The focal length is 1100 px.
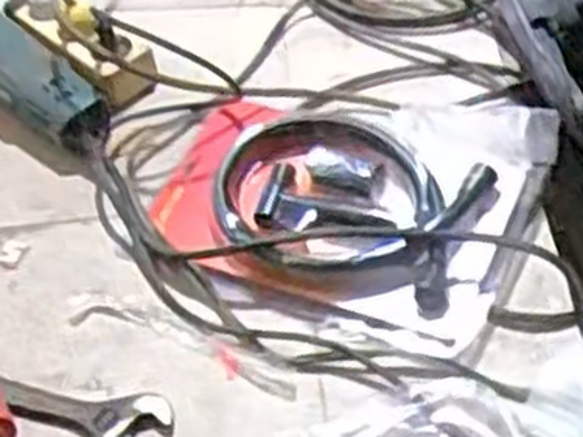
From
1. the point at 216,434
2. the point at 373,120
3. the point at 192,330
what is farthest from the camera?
the point at 373,120

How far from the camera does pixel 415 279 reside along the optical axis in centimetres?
81.7

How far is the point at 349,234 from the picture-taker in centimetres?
83.6

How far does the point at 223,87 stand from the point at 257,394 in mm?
285

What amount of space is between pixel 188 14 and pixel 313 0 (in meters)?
0.126

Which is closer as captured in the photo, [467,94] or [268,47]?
[467,94]

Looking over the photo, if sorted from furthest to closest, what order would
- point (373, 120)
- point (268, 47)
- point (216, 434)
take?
point (268, 47), point (373, 120), point (216, 434)

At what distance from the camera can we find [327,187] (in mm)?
868

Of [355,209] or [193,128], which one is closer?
[355,209]

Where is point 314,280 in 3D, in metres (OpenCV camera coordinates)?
(0.018, 0.047, 0.832)

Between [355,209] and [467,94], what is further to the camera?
[467,94]

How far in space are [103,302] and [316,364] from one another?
17.7cm

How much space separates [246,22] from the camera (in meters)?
1.092

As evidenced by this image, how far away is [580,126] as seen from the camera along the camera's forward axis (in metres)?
0.835

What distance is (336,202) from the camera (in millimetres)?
857

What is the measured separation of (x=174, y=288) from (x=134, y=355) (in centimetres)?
6.1

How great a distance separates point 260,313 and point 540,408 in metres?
0.222

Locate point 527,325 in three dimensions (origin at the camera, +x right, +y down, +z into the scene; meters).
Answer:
(0.176, 0.080, 0.806)

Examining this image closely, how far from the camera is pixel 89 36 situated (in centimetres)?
95.3

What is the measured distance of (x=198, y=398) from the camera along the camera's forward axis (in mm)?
782

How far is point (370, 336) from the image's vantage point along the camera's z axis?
0.814m

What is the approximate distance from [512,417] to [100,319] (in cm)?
31.9

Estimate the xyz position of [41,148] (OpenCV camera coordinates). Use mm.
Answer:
(-217, -61, 977)
